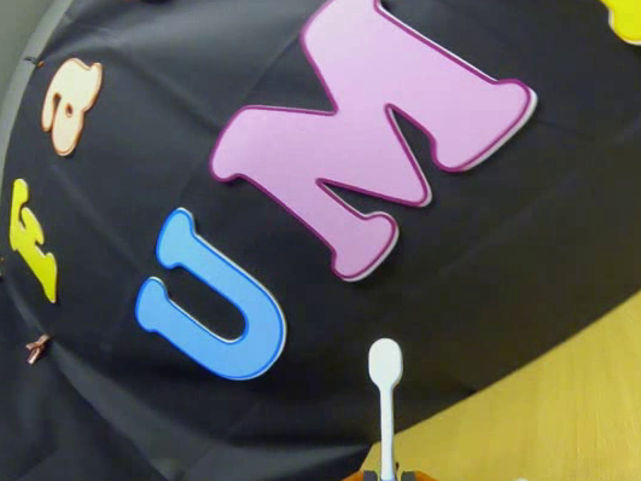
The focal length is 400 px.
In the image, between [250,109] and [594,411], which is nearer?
[594,411]

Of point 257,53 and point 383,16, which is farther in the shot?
point 257,53

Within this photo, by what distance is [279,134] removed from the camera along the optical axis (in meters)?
0.50

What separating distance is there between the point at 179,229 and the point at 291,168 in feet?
0.79

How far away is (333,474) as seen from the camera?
2.634 ft

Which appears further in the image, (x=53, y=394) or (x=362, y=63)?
(x=53, y=394)

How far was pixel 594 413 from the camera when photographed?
0.32 metres

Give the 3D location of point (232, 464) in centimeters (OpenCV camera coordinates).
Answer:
(-25.5, 63.5, 84.8)

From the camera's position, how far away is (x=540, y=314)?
1.563 ft

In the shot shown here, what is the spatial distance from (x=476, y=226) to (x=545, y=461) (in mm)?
334

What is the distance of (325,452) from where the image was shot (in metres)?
0.80

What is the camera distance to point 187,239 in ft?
2.07

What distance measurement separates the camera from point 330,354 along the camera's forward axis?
633 millimetres

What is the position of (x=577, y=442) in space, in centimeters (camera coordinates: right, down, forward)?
(27.7, 24.2, 30.6)

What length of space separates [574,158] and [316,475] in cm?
93.2

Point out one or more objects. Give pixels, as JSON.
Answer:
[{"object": "toothbrush", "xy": [384, 409]}]

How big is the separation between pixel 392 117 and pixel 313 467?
869 millimetres

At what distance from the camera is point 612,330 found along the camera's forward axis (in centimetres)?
41.6
